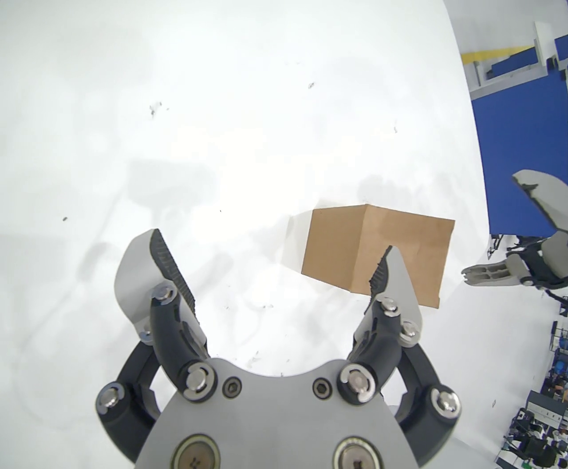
Query: Which lies at a shorter distance from the camera: the surface at (489, 54) or the surface at (52, 172)?
Result: Closer: the surface at (52, 172)
Query: The surface at (320, 296) is how far from the camera in centimeters? A rough figure will do.
Result: That's 27 cm.
Query: Tell me the distance from the camera to the surface at (157, 125). [centimeters] A rough figure will do.
Result: Roughly 18 cm from the viewpoint.
Query: Nearer to camera: the surface at (452, 89), or the surface at (187, 121)?
Result: The surface at (187, 121) is closest.
